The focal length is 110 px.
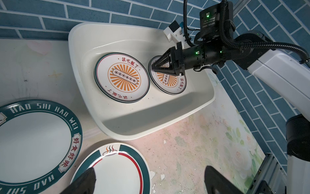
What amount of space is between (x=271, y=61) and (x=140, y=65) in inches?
13.51

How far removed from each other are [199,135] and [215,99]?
0.257 meters

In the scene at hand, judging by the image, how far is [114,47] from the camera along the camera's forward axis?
40.1cm

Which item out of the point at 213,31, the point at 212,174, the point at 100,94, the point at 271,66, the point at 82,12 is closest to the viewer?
the point at 212,174

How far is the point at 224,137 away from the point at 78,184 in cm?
58.6

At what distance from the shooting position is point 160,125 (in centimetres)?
27.4

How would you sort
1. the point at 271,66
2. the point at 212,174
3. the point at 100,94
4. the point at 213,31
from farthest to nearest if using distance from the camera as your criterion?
1. the point at 100,94
2. the point at 213,31
3. the point at 271,66
4. the point at 212,174

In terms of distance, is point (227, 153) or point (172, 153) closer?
point (172, 153)

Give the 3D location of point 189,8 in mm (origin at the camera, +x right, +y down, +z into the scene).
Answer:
(144, -351, 518)

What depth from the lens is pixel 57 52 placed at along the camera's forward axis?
0.330 metres

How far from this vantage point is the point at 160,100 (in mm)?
426

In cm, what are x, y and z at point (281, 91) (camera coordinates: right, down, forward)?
(26.7, -1.0, 25.4)

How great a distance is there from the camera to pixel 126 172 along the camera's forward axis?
10.66 inches

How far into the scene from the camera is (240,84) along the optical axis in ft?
2.293

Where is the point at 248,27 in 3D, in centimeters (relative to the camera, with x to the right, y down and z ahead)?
(48.2, -33.2, 64.1)

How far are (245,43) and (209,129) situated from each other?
0.336m

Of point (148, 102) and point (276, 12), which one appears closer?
point (148, 102)

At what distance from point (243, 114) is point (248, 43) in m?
0.610

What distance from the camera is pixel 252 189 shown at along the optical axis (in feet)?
1.465

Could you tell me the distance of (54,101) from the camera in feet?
0.890

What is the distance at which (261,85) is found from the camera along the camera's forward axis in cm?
63.0

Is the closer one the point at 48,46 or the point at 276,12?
the point at 48,46

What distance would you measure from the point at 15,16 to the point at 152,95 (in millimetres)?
416
